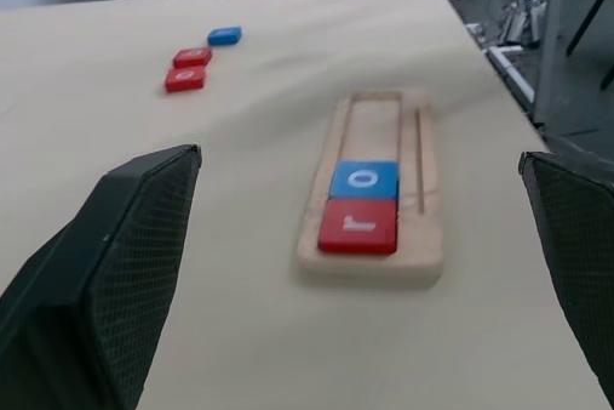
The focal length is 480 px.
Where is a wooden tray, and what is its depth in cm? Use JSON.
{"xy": [377, 125], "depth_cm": 27.6}
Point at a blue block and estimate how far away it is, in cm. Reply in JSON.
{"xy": [357, 180], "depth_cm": 22.1}
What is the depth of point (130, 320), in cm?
6.7
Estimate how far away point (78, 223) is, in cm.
6.6
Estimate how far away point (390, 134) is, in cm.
26.6
